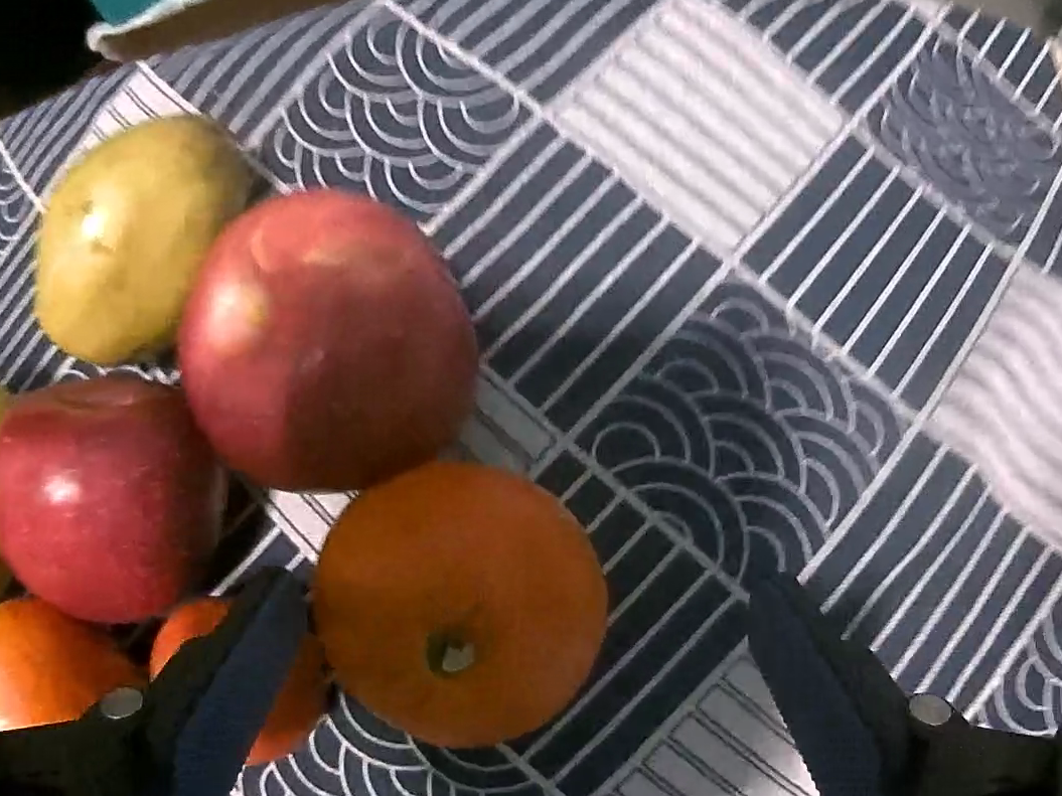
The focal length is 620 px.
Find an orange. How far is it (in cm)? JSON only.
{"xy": [458, 605], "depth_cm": 10.7}
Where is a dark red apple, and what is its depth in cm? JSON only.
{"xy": [329, 346], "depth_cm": 11.3}
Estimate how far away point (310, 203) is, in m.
0.122
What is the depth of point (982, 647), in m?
0.133
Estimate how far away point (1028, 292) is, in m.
0.148
